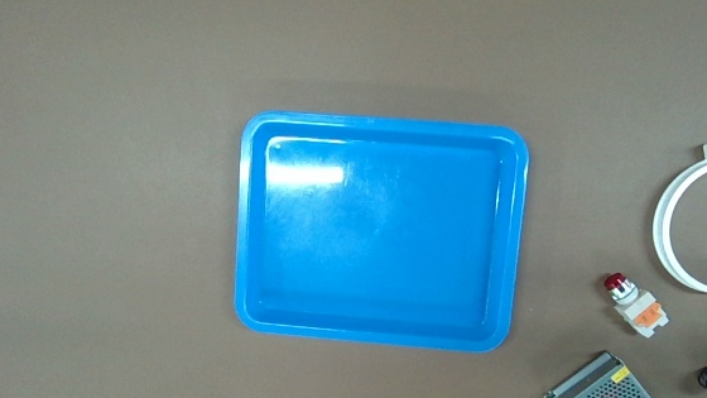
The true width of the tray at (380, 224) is 33.1 centimeters.
